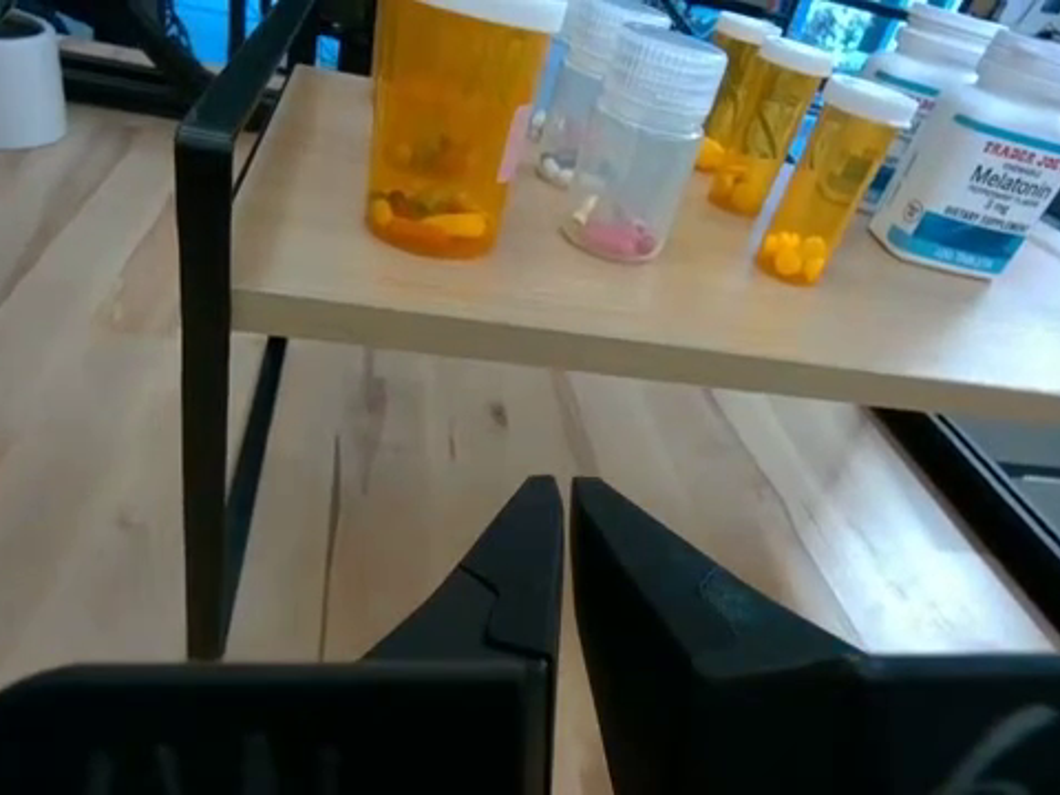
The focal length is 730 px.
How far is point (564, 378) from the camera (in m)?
0.430
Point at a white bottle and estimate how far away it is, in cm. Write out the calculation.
Pixel: (1003, 135)
Endpoints: (935, 113), (1056, 194)
Apparent size = √((1056 - 935)² + (194 - 113)²) = 146 px
Physical size ≈ 5.4 cm
Depth = focal length · physical size / apparent size = 730 · 5.4 / 146 = 27.0 cm
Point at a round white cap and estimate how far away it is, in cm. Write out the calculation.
Pixel: (787, 54)
Endpoints: (763, 48), (834, 66)
Apparent size = √((834 - 763)² + (66 - 48)²) = 73 px
Physical size ≈ 2.5 cm
Depth = focal length · physical size / apparent size = 730 · 2.5 / 73 = 25.0 cm
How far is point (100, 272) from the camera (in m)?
0.409
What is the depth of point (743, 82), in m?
0.288
